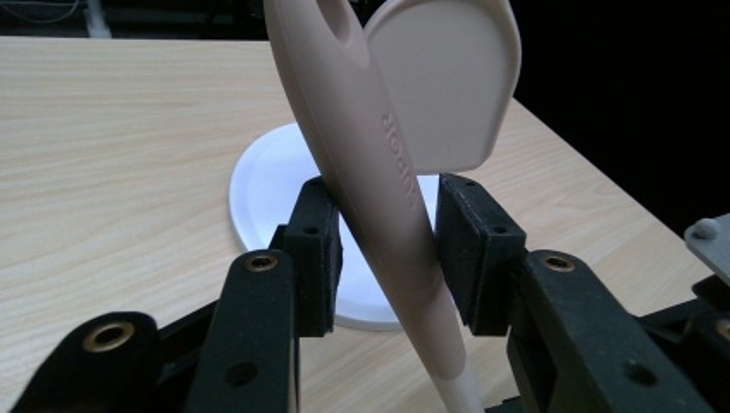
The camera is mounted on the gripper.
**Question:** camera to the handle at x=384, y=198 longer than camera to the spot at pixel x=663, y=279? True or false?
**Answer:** False.

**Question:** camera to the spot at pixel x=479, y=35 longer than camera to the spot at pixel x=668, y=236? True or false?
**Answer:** False.

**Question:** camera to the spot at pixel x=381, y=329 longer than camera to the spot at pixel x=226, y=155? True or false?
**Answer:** False.

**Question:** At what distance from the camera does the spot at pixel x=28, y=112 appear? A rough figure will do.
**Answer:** 28 cm.

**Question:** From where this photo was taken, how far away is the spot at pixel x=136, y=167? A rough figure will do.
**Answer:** 27 cm.

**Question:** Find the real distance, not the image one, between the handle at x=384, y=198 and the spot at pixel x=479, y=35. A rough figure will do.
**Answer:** 13 cm.

